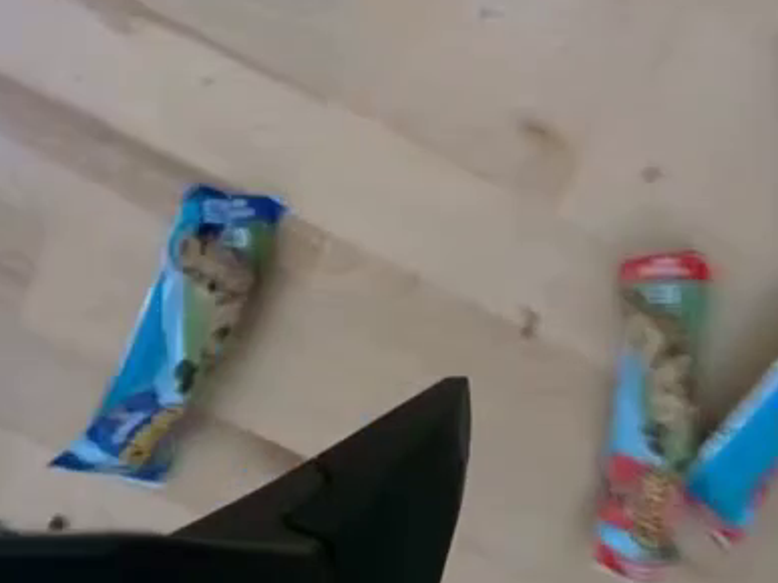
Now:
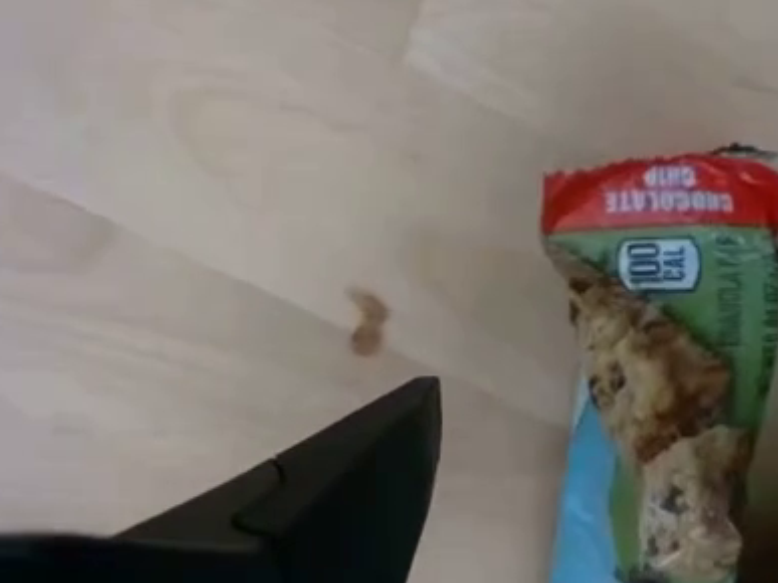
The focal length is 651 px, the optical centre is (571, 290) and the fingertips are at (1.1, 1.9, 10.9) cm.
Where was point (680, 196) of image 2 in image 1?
[670, 267]
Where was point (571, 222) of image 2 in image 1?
[630, 276]
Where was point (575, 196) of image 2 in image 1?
[629, 269]
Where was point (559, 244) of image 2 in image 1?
[622, 287]
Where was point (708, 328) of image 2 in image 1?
[679, 316]
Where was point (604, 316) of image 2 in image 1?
[639, 314]
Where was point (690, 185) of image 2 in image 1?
[674, 264]
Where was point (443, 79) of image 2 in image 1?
[572, 221]
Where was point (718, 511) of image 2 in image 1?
[683, 394]
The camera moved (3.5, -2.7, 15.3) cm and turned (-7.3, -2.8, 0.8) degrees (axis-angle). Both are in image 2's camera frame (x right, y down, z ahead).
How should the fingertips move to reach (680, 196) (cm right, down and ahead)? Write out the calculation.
Match in image 1: (670, 267)
Lens distortion: small, but there's too little parallax to triangulate reliably
Depth by eye ≈ 9.5 cm
Right of the camera = (x − centre x) × depth ÷ focal length = (680 − 571) × 9.5 ÷ 651 = 1.6 cm
Down from the camera = (y − centre y) × depth ÷ focal length = (196 − 290) × 9.5 ÷ 651 = -1.4 cm
From the fingertips = (right, down, depth) − fingertips = (1.6, -1.4, 9.5) − (1.1, 1.9, 10.9) = (0.5, -3.3, -1.4) cm
If I closed now, would that point be between the fingertips? no
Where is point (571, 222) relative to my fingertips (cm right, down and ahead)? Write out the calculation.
Match in image 1: (630, 276)
Lens distortion: small
With the camera's turn undone = (630, 276) rotated by (7.3, 2.8, -0.8) degrees = (662, 191)
Disparity in x = 662 − 571 = 91 px
Pixels from centre = 662 − 571 = 91 px
Depth = (focal length × move right − pixels from centre × move ahead) ÷ disparity = (651 × 3.5 − 91 × 15.3) ÷ 91 = (2278.5 − 1392.3) ÷ 91 = 886.2 ÷ 91 = 9.7 cm
Right of the camera = (x − centre x) × depth ÷ focal length = (571 − 571) × 9.7 ÷ 651 = 0.0 cm
Down from the camera = (y − centre y) × depth ÷ focal length = (222 − 290) × 9.7 ÷ 651 = -1.0 cm
From the fingertips = (right, down, depth) − fingertips = (0.0, -1.0, 9.7) − (1.1, 1.9, 10.9) = (-1.1, -2.9, -1.2) cm
If I closed now, would that point be between the fingertips? no
